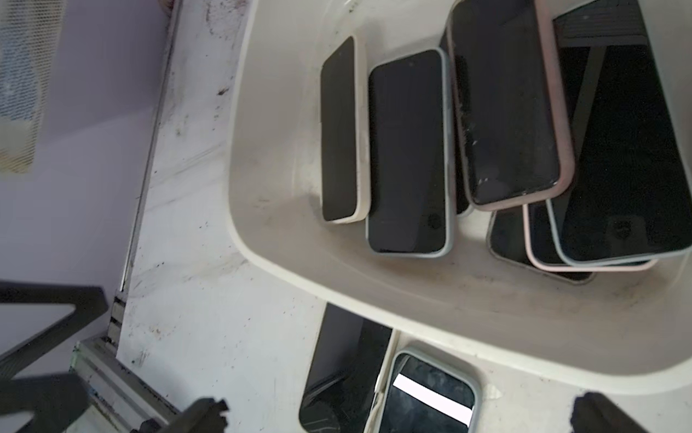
What's the range from the camera to point (x=188, y=172), in centimeters? Number only.

51.1

Point (x=413, y=214) or point (x=57, y=263): which one is nearer the camera?

point (x=413, y=214)

If I drew a straight line from point (x=57, y=263) to point (x=456, y=431), how long would it be, in centimeters? Number only.

59.2

What depth would a depth sensor at the camera report for point (x=430, y=410), in centimeters? Number only.

28.4

Taking 55 centimeters as the threshold, is point (x=450, y=260) beyond it from the camera? Reply YES or NO.

NO

